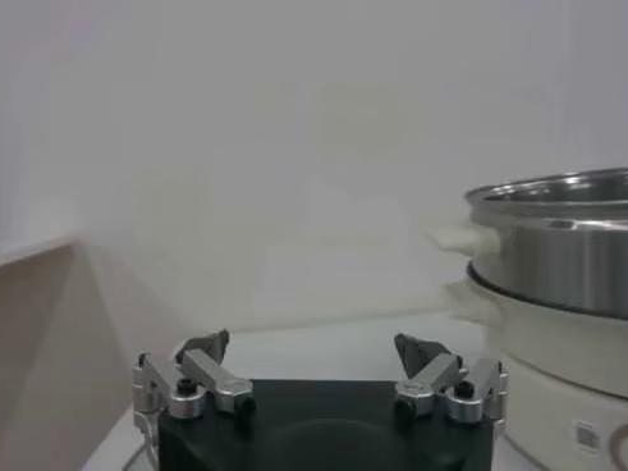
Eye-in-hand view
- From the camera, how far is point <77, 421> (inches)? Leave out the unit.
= 29.9
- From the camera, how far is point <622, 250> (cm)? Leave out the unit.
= 26.5
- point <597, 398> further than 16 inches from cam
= No.
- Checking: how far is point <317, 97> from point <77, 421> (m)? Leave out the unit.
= 0.725
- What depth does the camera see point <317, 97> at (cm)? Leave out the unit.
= 65.9
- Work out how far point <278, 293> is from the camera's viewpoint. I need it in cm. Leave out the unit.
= 70.2
